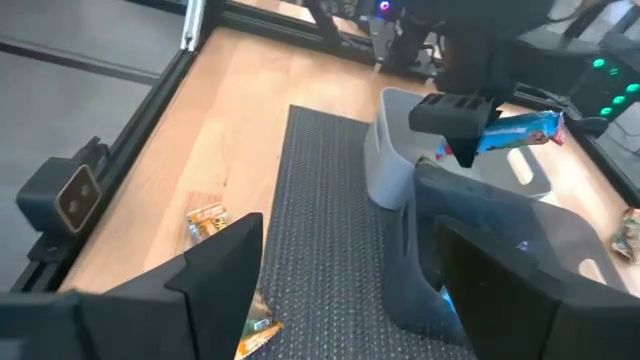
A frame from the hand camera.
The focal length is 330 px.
Quick one: the spot at pixel 347,127 nearer the lens than the spot at pixel 250,315?
No.

Tell me which of the spot at pixel 342,261 and the spot at pixel 170,111 is more distant from the lens.
The spot at pixel 170,111.

What is the range offset of the spot at pixel 307,112 behind the blue bar at 521,127?
The spot at pixel 307,112 sits 194 millimeters further back.

depth from camera for the spot at pixel 414,311
Estimated at 285 millimeters.

how far between the spot at pixel 414,311 and the blue bar at 521,127
My estimate is 186 millimeters.

What distance separates the spot at pixel 92,197 from the camera?
272 millimeters or so.

